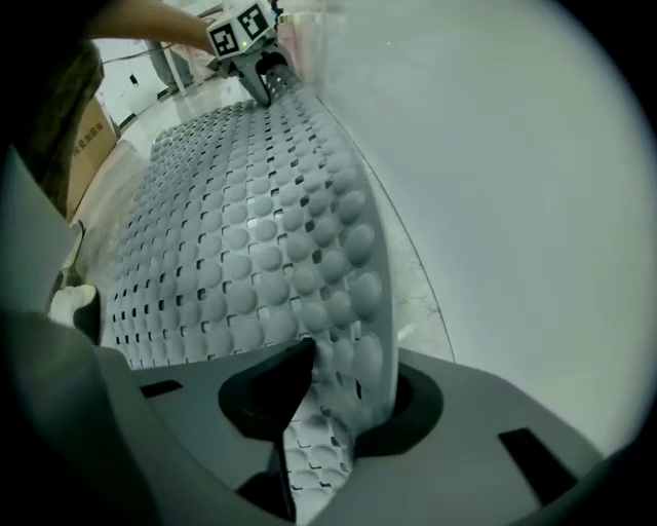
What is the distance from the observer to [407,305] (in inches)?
5.35

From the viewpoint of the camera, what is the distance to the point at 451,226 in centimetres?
9.1

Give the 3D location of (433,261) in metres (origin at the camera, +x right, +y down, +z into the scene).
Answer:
(0.084, -0.001, 0.113)

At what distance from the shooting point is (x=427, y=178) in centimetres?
10.0

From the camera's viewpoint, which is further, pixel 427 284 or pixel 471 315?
pixel 427 284

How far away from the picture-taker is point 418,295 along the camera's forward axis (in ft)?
0.43

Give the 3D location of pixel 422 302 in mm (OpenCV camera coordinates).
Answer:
(85, 37, 129)

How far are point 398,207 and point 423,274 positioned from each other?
0.07m

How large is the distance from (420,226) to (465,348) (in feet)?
0.35

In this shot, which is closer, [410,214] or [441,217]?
[441,217]

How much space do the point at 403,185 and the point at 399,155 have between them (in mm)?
28

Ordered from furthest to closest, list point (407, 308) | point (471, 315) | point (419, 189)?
point (407, 308), point (419, 189), point (471, 315)

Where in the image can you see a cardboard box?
[88,135]

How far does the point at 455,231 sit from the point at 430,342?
0.334ft

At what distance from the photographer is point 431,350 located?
12.0 cm

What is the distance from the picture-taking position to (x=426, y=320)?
0.13 m

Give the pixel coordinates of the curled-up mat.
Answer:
(236, 226)

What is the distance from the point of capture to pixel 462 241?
0.08 metres

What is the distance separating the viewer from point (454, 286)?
0.10 metres
